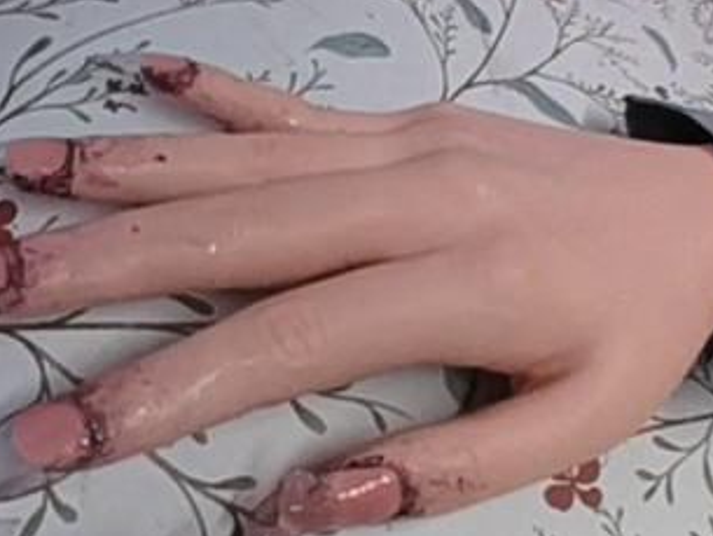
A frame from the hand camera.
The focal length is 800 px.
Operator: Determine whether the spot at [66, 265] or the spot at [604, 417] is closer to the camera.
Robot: spot at [66, 265]
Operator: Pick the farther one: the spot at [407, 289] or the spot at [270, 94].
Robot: spot at [270, 94]
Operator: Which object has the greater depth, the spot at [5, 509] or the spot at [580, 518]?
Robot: spot at [580, 518]
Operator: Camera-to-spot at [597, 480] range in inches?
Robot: 6.6
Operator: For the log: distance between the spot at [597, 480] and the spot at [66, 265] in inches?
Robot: 4.7
